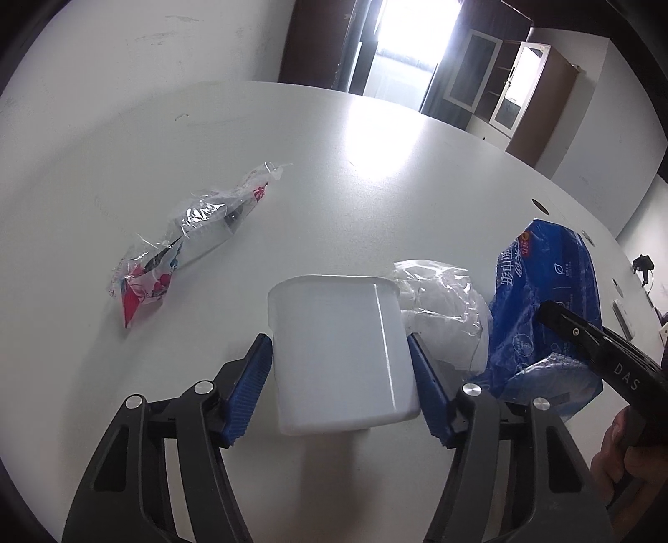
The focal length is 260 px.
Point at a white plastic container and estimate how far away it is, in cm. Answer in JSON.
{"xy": [342, 357], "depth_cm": 9.4}
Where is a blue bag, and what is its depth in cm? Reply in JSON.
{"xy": [548, 262], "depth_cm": 15.3}
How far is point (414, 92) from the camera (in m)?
2.485
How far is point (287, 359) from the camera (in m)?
0.094
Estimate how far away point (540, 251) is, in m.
0.159
